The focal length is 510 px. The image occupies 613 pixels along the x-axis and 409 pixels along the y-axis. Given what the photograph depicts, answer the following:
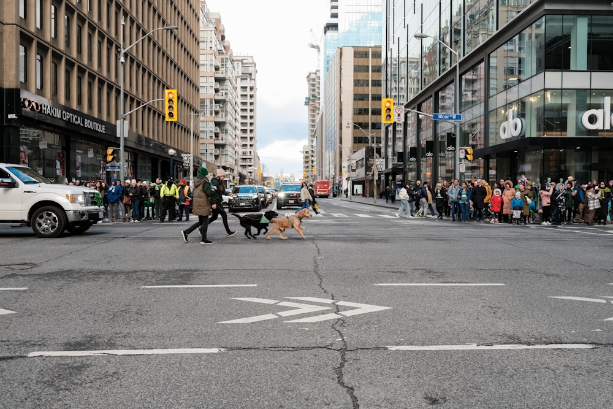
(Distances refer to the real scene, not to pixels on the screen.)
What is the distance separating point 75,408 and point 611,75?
32.3 metres

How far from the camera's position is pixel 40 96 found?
2534 centimetres

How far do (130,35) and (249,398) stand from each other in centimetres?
4366

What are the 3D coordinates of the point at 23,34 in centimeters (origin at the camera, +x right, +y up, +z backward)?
(-1353, 812, -2461)

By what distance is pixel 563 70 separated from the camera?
28.2 m

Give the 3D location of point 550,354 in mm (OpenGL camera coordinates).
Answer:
(2076, -1276, -4371)

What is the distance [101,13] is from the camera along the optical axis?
3541cm

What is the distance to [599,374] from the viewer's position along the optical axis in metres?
3.91

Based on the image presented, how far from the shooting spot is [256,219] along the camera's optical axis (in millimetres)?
14094

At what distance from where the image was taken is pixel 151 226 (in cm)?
1923

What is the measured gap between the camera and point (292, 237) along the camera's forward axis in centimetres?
1485

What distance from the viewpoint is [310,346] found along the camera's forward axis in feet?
15.0

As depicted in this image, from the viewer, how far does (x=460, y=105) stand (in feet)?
137

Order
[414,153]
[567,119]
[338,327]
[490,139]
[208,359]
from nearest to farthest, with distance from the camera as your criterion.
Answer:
[208,359] → [338,327] → [567,119] → [490,139] → [414,153]

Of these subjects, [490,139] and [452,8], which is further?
[452,8]

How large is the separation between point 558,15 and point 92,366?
30.9 m

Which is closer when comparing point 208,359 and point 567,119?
point 208,359

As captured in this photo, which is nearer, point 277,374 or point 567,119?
point 277,374

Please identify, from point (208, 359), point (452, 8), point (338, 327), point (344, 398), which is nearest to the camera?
point (344, 398)

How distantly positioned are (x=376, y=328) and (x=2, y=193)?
42.1 ft

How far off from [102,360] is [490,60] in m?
36.1

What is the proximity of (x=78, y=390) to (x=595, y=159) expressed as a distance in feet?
104

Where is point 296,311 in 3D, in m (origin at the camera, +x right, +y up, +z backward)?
(-0.12, -1.22, -5.86)
